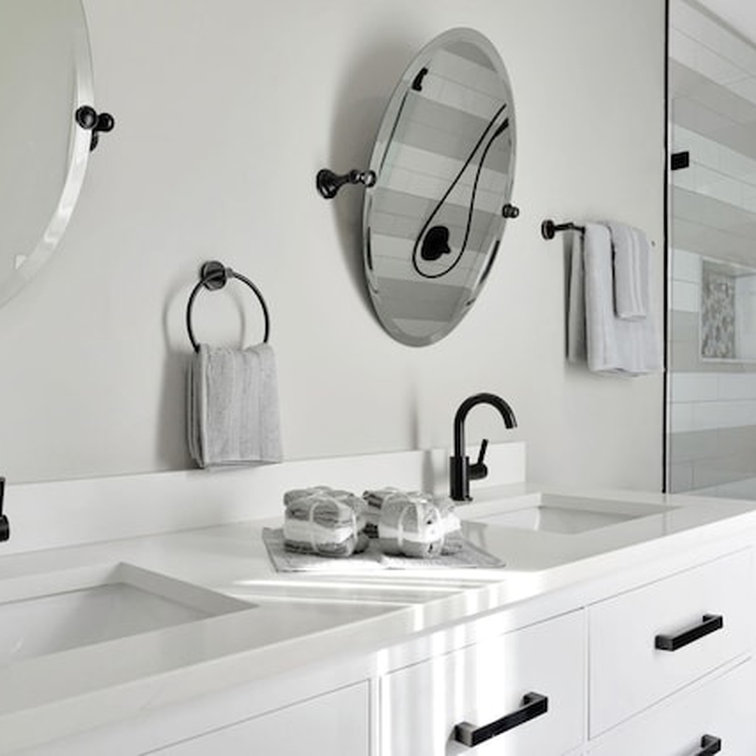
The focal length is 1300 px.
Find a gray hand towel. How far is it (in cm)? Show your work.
Position in the image: (234, 408)
Endpoints: (232, 349), (234, 464)
Size in pixels = sqrt((234 - 232)^2 + (464 - 349)^2) = 115 px
True size: about 17.3 cm
Depth = focal length * true size / size in pixels = 1300 * 17.3 / 115 = 195.6 cm
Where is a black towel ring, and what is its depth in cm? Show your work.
Position in the image: (216, 282)
Endpoints: (193, 289), (268, 307)
Size in pixels = sqrt((268 - 193)^2 + (307 - 289)^2) = 77 px
True size: about 11.7 cm
Depth = focal length * true size / size in pixels = 1300 * 11.7 / 77 = 197.5 cm
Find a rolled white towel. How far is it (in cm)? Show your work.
Position in the image: (323, 524)
Endpoints: (285, 516), (365, 537)
Size in pixels = sqrt((365 - 285)^2 + (537 - 516)^2) = 83 px
True size: about 10.9 cm
Depth = focal length * true size / size in pixels = 1300 * 10.9 / 83 = 170.7 cm
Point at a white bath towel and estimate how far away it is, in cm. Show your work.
Position in the image: (601, 316)
Endpoints: (576, 234), (631, 376)
Size in pixels = sqrt((631 - 576)^2 + (376 - 234)^2) = 152 px
True size: about 32.2 cm
Depth = focal length * true size / size in pixels = 1300 * 32.2 / 152 = 275.4 cm
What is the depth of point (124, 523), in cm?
185.6
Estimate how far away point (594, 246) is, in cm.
273.4
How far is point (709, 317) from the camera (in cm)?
302.5
